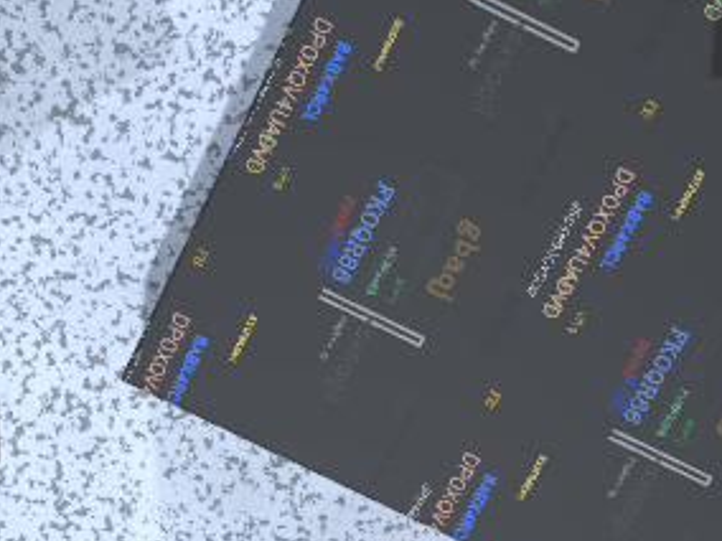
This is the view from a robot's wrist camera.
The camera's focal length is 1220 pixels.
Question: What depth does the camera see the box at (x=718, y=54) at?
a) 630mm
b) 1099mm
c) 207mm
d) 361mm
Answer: c

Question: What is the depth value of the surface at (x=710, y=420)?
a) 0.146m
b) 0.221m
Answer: b

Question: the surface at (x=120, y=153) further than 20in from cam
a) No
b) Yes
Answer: a

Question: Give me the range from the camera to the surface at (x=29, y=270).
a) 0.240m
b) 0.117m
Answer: a

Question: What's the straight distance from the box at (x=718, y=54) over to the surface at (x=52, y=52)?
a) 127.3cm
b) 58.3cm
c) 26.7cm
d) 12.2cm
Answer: d

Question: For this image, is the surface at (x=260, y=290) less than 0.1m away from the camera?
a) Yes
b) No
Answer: b

